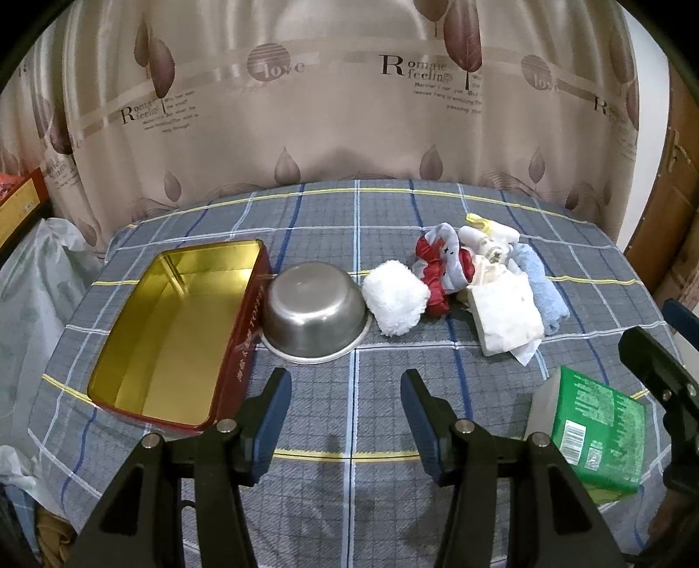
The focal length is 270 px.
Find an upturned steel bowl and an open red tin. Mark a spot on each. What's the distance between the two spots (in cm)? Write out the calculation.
Upturned steel bowl: at (313, 308), depth ~ 25.1 cm
Open red tin: at (175, 332), depth ~ 28.1 cm
Gap across the image ~ 18.1 cm
Depth gap = 28.1 - 25.1 = 3.0 cm
Straight-line distance = sqrt(gap across the image**2 + depth gap**2) = sqrt(18.1**2 + 3.0**2) = 18.3 cm
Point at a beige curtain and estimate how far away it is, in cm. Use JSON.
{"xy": [350, 109], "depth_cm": 38.9}
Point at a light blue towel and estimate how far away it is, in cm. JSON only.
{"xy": [543, 291], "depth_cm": 24.1}
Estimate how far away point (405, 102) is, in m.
0.375
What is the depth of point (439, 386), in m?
0.227
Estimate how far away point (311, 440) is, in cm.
20.3
